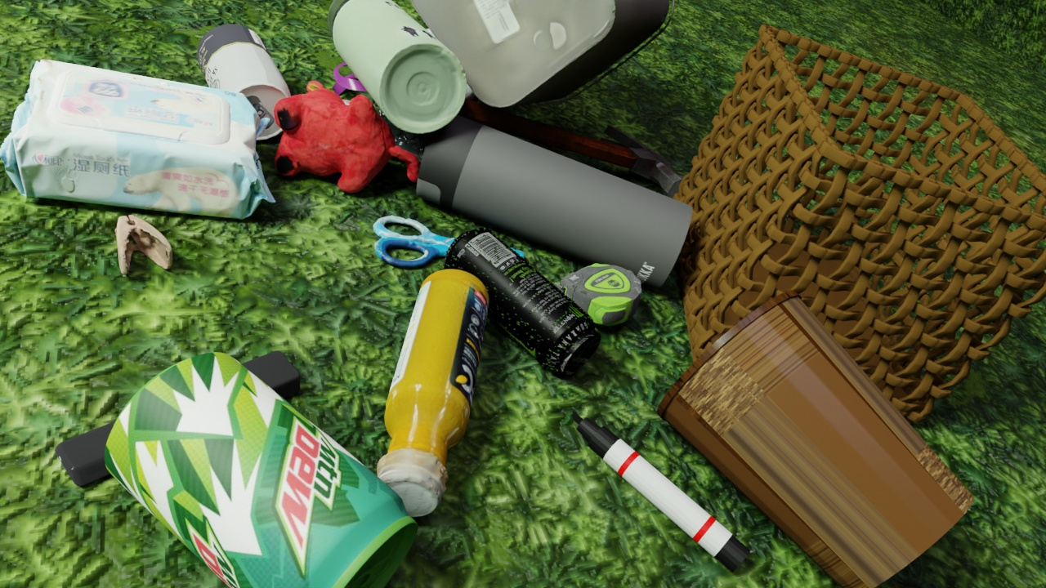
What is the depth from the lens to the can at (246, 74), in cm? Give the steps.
Edge pixels: (214, 27), (275, 136)
True size across the view ≈ 11.6 cm
Size in pixels = √((275 − 214)² + (136 − 27)²) = 125 px
Focal length ≈ 750 px
Distance = focal length × true size / size in pixels = 750 × 11.6 / 125 = 69.6 cm
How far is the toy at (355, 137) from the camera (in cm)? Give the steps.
Edge pixels: (276, 122), (418, 160)
True size across the view ≈ 13.3 cm
Size in pixels = √((418 − 276)² + (160 − 122)²) = 147 px
Distance = focal length × true size / size in pixels = 750 × 13.3 / 147 = 67.9 cm
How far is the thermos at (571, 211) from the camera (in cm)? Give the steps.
Edge pixels: (422, 152), (681, 251)
True size across the view ≈ 25.2 cm
Size in pixels = √((681 − 422)² + (251 − 152)²) = 277 px
Distance = focal length × true size / size in pixels = 750 × 25.2 / 277 = 68.2 cm
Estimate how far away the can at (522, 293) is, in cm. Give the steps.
Edge pixels: (456, 237), (587, 361)
True size across the view ≈ 14.1 cm
Size in pixels = √((587 − 456)² + (361 − 237)²) = 180 px
Distance = focal length × true size / size in pixels = 750 × 14.1 / 180 = 58.8 cm
